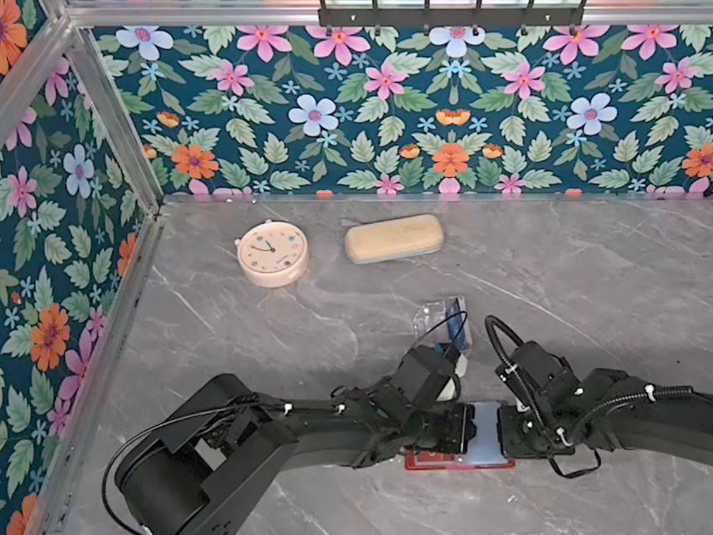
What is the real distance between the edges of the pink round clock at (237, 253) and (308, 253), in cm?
12.8
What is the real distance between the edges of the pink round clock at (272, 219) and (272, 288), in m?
0.13
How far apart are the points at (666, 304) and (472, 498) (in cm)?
48.2
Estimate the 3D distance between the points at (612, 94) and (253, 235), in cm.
69.0
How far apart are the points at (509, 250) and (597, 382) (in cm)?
49.8
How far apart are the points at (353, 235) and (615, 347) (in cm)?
48.8
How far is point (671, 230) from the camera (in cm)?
118.9
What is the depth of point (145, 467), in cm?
49.1
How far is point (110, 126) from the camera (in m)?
1.11
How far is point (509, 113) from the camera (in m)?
1.12
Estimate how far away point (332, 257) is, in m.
1.14
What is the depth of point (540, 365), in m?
0.73
